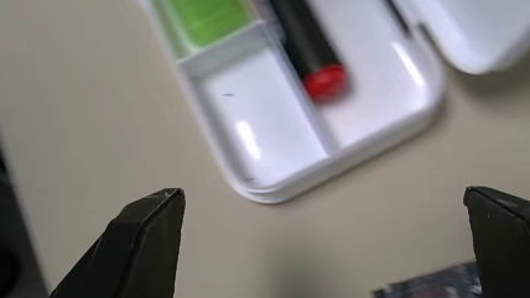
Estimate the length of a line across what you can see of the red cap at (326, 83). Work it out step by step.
Actual size: about 1.4 cm
Endpoints: (308, 92), (344, 75)
Apparent size = sqrt((344 - 308)^2 + (92 - 75)^2) = 40 px
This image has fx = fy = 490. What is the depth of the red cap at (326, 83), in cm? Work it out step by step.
Depth = focal length * actual size / apparent size = 490 * 1.4 / 40 = 17.1 cm
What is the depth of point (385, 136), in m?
0.182
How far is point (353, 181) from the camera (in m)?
0.187
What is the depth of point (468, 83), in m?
0.190
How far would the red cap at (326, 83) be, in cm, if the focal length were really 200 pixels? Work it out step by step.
Depth = focal length * actual size / apparent size = 200 * 1.4 / 40 = 7.0 cm
